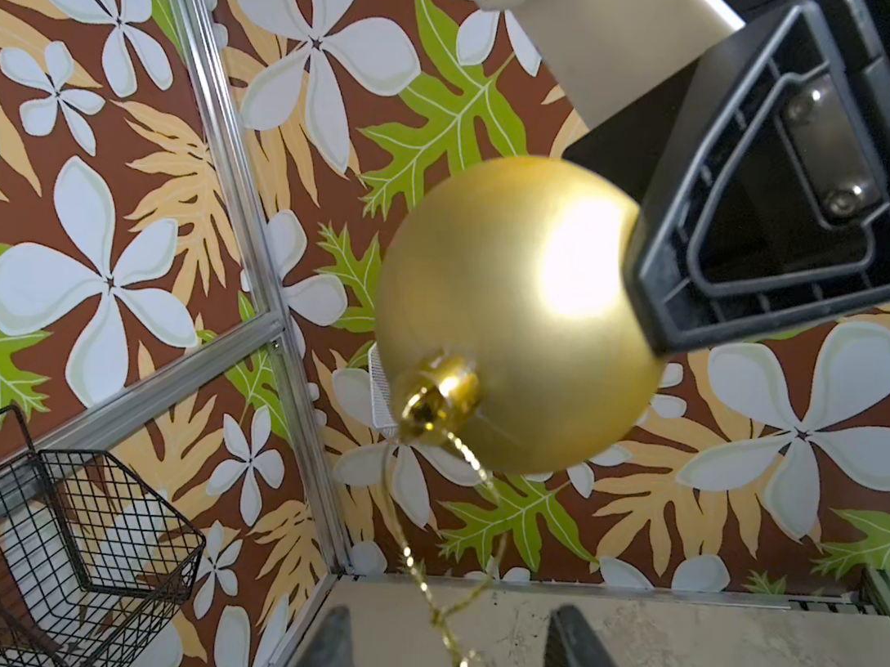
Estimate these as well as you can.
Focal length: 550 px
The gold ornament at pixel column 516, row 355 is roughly 4.2 centimetres across.
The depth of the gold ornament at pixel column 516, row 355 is 8.3 centimetres.
